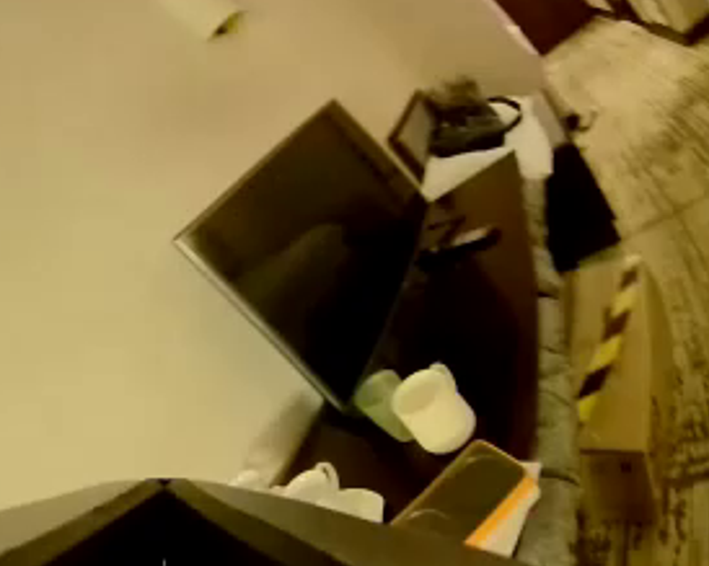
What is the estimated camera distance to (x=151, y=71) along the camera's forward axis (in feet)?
2.594

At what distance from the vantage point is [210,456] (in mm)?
642

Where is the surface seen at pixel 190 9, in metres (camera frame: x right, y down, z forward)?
(-0.418, -0.845, 0.965)

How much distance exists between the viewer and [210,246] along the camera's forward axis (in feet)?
1.803

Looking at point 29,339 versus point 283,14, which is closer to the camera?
point 29,339

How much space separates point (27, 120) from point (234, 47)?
0.710 metres

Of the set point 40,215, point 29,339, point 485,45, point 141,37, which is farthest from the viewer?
point 485,45

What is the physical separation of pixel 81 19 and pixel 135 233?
2.006 ft

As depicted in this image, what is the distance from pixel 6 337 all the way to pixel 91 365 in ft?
0.496

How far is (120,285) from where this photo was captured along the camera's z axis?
1.961 ft

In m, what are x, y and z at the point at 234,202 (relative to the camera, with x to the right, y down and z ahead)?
(-0.187, -0.132, 0.607)

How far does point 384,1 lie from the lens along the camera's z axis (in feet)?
5.267

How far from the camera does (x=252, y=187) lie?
0.648 m

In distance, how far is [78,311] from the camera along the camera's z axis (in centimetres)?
52.8

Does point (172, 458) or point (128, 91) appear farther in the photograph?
point (128, 91)

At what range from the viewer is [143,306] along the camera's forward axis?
0.621 metres

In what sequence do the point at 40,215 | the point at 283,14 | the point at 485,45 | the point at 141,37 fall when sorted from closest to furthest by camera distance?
the point at 40,215
the point at 141,37
the point at 283,14
the point at 485,45

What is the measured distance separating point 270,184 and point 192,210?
20.5cm

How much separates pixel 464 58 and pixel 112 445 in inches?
74.45

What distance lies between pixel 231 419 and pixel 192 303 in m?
0.238

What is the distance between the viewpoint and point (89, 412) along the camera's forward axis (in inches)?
19.68

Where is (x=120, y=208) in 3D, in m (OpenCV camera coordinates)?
(-0.431, -0.149, 0.637)

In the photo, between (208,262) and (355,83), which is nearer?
(208,262)
